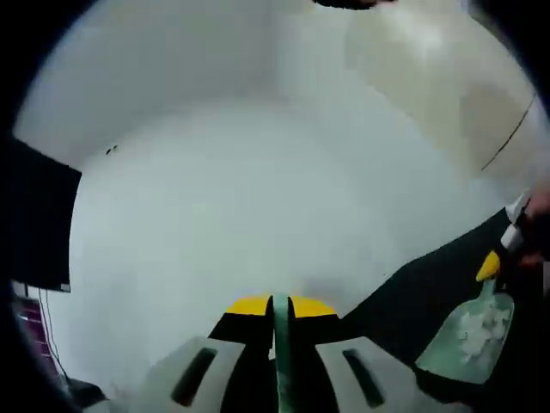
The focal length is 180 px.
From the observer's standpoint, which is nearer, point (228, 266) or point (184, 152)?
point (228, 266)

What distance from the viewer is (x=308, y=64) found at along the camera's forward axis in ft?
2.501

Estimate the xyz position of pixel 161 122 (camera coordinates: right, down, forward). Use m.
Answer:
(-0.900, -0.667, 1.017)

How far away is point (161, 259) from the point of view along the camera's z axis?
640 mm

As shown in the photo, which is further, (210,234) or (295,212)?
(295,212)

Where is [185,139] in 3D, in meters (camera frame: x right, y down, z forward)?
(-0.601, -0.449, 0.956)

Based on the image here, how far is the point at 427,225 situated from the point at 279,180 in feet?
2.403

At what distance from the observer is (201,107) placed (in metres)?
1.127

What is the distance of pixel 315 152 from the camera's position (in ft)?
3.343

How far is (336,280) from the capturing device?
70.8cm

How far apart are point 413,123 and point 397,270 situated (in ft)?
2.143

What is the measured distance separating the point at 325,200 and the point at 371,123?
0.433 metres

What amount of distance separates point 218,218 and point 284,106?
3.139 ft

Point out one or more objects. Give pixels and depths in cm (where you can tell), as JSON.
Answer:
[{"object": "black table", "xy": [404, 301], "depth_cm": 38.4}, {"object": "green handle", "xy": [281, 361]}]

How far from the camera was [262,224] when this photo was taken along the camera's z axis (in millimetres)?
780

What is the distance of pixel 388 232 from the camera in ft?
2.707

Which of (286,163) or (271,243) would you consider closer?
(271,243)

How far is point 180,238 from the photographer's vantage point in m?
0.695
